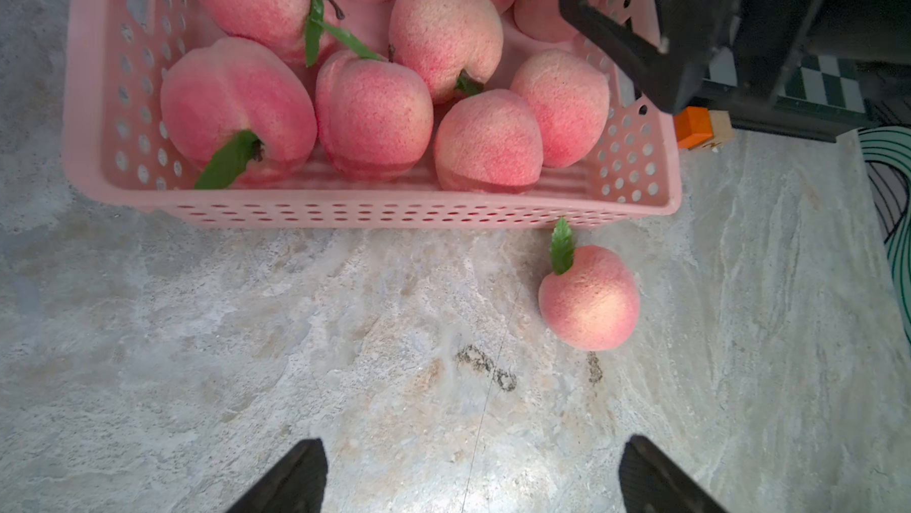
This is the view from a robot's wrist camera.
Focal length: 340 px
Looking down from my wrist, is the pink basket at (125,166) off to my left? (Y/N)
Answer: Y
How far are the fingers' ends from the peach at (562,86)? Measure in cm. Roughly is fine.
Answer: approx 23 cm
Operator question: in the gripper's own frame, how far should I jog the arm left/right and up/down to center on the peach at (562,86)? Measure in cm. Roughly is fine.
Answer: It's 6 cm right and 8 cm up in the gripper's frame.
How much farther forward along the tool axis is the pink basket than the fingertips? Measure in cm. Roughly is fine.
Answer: Estimated 9 cm.
